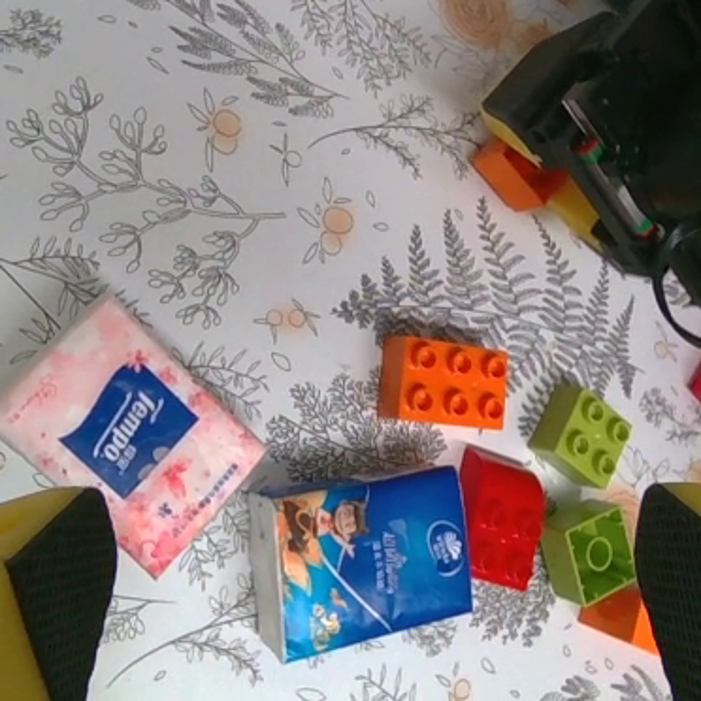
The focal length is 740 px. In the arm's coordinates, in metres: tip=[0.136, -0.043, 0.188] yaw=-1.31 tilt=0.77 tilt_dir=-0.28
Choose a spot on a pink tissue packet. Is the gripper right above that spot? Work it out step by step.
Pink tissue packet: pixel (119, 428)
Spot straight below the gripper: (153, 444)
Offset right in the image: about -0.010 m
Offset up in the image: about 0.005 m
Image right, in the arm's axes = (cos(yaw), sin(yaw)) = (cos(-1.31), sin(-1.31)) = (0.258, -0.966)
Image up, in the arm's axes = (-sin(yaw), cos(yaw)) = (0.966, 0.258)
Move = offset right * image right + offset up * image up = -0.010 * (0.258, -0.966) + 0.005 * (0.966, 0.258) = (0.002, 0.011) m
Target = tip + move = (0.136, -0.043) + (0.002, 0.011) = (0.138, -0.032) m
Distance to move = sqrt(0.002^2 + 0.011^2) = 0.011 m
Lined up (within 0.02 m)? 0.011 < 0.02, so yes
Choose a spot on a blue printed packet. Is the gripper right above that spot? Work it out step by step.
Blue printed packet: pixel (358, 553)
Spot straight below the gripper: (153, 444)
Offset right in the image: about 0.070 m
Offset up in the image: about -0.038 m
Image right, in the arm's axes = (cos(yaw), sin(yaw)) = (cos(-1.31), sin(-1.31)) = (0.258, -0.966)
Image up, in the arm's axes = (-sin(yaw), cos(yaw)) = (0.966, 0.258)
Move = offset right * image right + offset up * image up = 0.070 * (0.258, -0.966) + (-0.038) * (0.966, 0.258) = (-0.019, -0.077) m
Target = tip + move = (0.136, -0.043) + (-0.019, -0.077) = (0.117, -0.120) m
Distance to move = sqrt((-0.019)^2 + (-0.077)^2) = 0.079 m
Lined up (within 0.02 m)? 0.079 >= 0.02, so no
